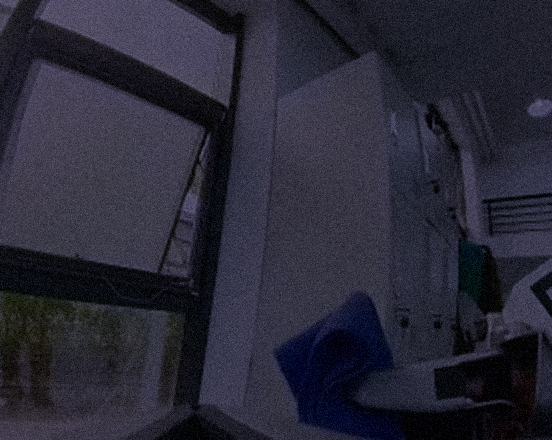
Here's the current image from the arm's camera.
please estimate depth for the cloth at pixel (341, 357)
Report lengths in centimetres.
18.5

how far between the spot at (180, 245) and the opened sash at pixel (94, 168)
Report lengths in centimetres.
46.3

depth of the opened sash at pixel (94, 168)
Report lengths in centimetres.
98.1

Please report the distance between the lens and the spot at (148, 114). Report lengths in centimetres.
117.4

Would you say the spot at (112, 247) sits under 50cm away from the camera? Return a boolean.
False

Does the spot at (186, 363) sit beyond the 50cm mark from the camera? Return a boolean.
True

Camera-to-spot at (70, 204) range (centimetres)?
90.2

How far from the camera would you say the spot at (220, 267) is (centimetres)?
114.8

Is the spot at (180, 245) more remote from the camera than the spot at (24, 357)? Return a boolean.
True

